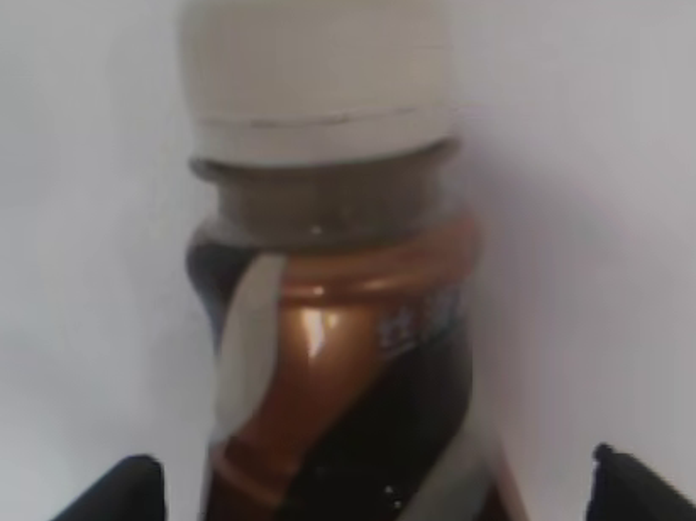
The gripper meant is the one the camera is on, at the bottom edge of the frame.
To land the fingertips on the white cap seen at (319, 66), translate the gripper 0.3 in to the left, 2.5 in up and 0.5 in back.
